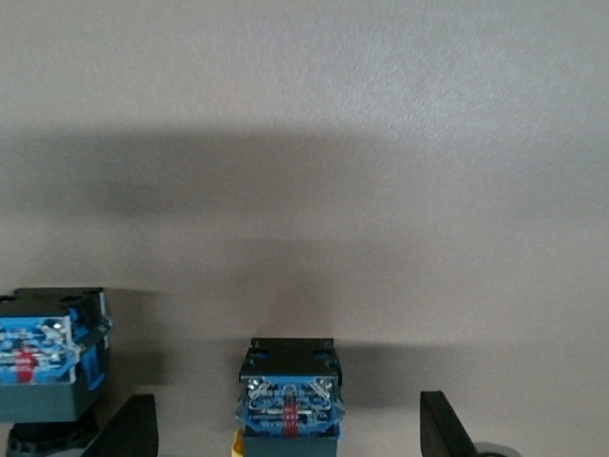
Quick one: depth of pixel (312, 196), in centimeters?
=> 16.2 cm.
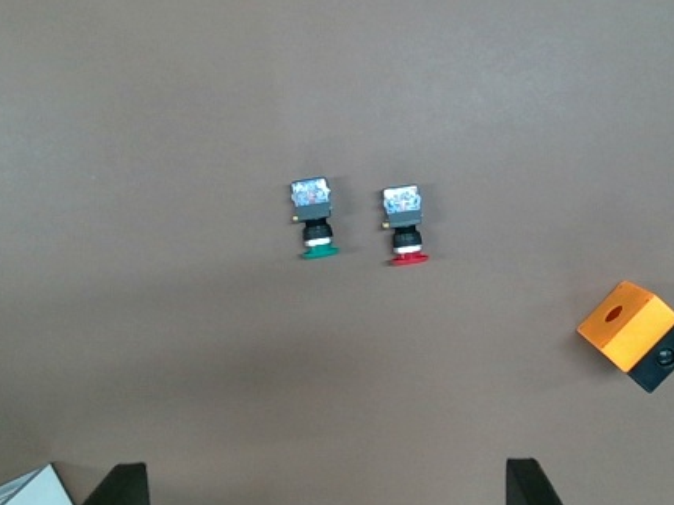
Quick one: depth of pixel (434, 58), in centimeters?
=> 59.0 cm.
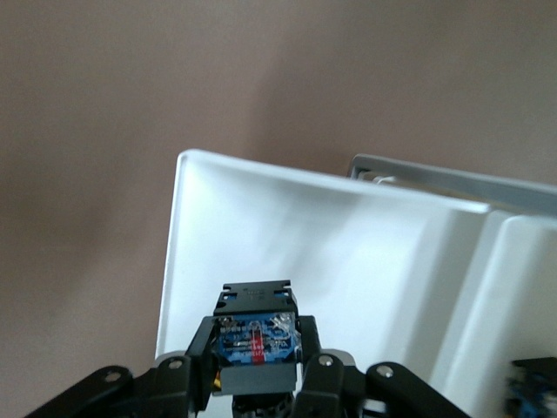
Quick one: depth of pixel (386, 49), in centimeters?
=> 35.2 cm.
